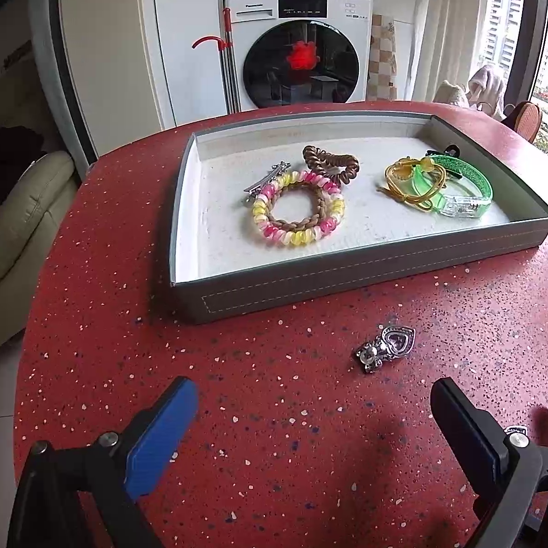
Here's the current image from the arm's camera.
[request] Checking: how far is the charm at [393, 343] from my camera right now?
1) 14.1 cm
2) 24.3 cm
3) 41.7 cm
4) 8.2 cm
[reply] 1
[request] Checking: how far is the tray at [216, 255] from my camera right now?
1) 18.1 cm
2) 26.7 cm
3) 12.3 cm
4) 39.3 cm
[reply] 1
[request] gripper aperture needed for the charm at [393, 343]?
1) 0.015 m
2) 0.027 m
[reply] 1
